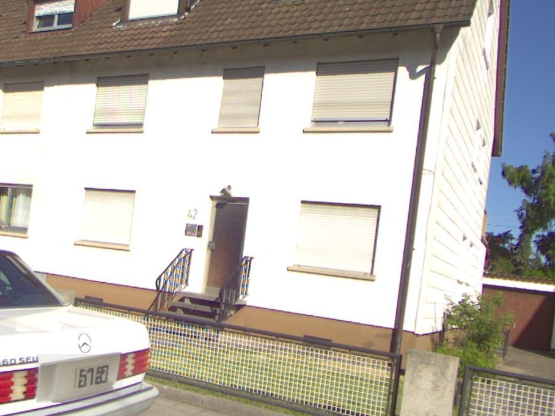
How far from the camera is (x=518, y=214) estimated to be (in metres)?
41.5

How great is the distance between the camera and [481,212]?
1858cm

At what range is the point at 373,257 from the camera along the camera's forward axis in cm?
1178

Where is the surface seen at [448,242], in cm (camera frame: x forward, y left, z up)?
(1303, -339, -71)

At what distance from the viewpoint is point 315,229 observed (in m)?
12.3

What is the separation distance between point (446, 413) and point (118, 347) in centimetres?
298

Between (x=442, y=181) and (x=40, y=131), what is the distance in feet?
32.5

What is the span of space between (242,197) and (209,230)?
1.07 metres

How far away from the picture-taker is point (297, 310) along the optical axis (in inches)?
476

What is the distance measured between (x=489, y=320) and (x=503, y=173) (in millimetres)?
30535

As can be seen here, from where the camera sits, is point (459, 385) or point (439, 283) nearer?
point (459, 385)

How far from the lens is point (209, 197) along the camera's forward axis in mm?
13167

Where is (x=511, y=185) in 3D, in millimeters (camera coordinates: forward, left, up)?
(41406, -14346, 1202)

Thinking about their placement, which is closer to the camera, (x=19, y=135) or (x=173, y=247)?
(x=173, y=247)

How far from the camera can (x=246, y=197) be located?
12.8 metres

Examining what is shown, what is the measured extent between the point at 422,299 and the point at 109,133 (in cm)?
804

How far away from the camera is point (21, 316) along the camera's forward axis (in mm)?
3466

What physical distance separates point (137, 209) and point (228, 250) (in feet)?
8.22

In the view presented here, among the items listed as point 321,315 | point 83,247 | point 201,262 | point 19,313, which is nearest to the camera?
point 19,313

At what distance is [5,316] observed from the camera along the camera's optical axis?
3.41 m

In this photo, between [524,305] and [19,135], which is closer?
[19,135]

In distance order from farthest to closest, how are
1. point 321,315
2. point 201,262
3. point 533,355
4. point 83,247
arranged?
point 533,355
point 83,247
point 201,262
point 321,315

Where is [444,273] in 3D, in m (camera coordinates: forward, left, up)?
(12.89, -3.29, -1.31)
